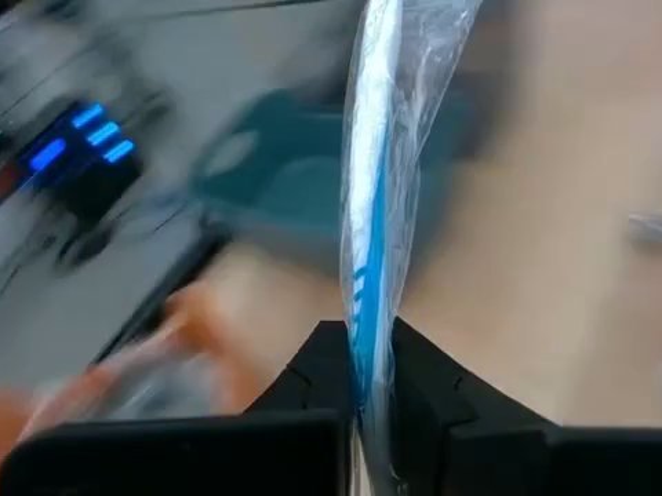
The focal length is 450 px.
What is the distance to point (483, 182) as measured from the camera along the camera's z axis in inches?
13.91

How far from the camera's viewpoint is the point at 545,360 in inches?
9.99

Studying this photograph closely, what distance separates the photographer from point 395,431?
0.270 feet

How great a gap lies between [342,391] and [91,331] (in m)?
1.938

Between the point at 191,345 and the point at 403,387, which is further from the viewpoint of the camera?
the point at 191,345

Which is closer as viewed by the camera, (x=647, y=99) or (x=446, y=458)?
(x=446, y=458)

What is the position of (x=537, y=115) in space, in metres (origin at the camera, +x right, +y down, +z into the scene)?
(0.173, -0.112, 0.378)

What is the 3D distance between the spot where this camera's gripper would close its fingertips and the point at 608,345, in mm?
202

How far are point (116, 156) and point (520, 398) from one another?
2.475 metres

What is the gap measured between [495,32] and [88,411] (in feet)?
1.663

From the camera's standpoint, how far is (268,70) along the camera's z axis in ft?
8.326

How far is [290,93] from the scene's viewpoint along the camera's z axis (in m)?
0.409

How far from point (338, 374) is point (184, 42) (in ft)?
12.516

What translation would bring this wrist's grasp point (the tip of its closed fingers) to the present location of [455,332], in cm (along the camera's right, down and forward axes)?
(7.1, 3.4, 17.5)

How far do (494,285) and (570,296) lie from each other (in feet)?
0.146

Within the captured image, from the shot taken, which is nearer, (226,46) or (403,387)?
(403,387)

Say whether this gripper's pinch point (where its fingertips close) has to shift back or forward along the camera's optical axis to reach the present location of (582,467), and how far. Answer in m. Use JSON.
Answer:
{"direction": "back", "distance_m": 0.074}

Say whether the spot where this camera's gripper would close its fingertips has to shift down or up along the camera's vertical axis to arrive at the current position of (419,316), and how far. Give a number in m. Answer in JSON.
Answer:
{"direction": "down", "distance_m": 0.026}

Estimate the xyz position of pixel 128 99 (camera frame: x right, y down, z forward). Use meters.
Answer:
(-1.278, -0.937, 2.798)

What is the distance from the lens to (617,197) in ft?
0.991

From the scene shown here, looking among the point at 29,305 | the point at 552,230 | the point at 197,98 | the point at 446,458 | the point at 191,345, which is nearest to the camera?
the point at 446,458

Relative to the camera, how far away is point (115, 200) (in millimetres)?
2307

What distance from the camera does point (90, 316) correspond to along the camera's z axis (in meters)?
1.796

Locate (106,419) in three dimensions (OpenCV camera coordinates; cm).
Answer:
(-14.2, 10.9, 27.7)

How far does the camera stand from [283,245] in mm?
313

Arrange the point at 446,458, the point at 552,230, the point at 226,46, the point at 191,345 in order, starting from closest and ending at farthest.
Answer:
the point at 446,458 → the point at 191,345 → the point at 552,230 → the point at 226,46

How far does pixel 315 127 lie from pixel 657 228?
272mm
